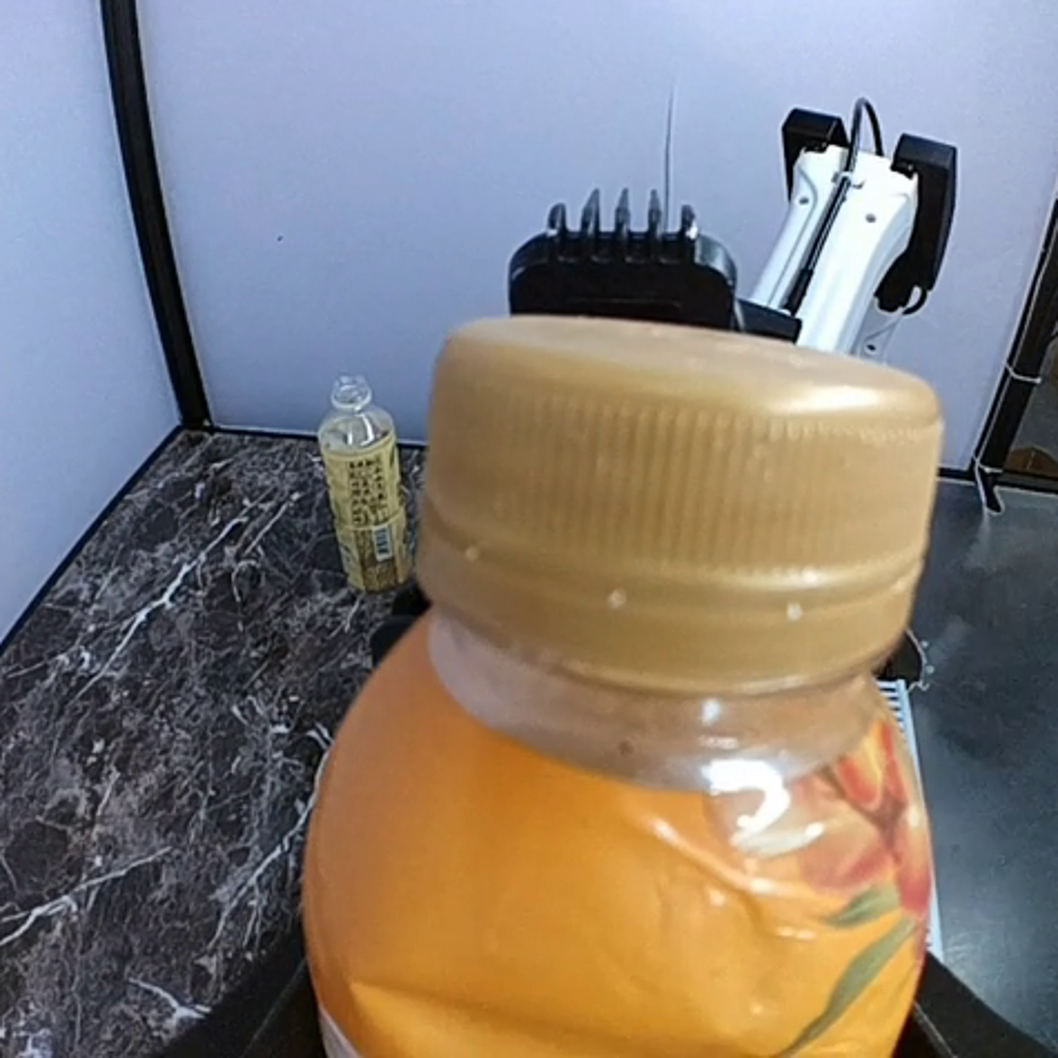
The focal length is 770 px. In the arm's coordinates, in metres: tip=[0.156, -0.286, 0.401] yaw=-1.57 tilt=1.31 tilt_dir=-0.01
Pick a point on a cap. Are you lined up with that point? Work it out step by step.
Cap: pixel (680, 511)
Where the gripper would land if it went straight down: (594, 931)
Offset right in the image ≈ 0.004 m
Offset up in the image ≈ 0.008 m
Image right, in the arm's axes = (cos(yaw), sin(yaw)) = (cos(-1.57), sin(-1.57)) = (0.001, -1.000)
Image up, in the arm's axes = (-sin(yaw), cos(yaw)) = (1.000, 0.001)
Move = offset right * image right + offset up * image up = 0.004 * (0.001, -1.000) + 0.008 * (1.000, 0.001) = (0.008, -0.004) m
Target = tip + move = (0.156, -0.286) + (0.008, -0.004) = (0.164, -0.290) m
Distance to move = sqrt(0.008^2 + (-0.004)^2) = 0.009 m
Lined up (within 0.02 m)? 0.009 < 0.02, so yes
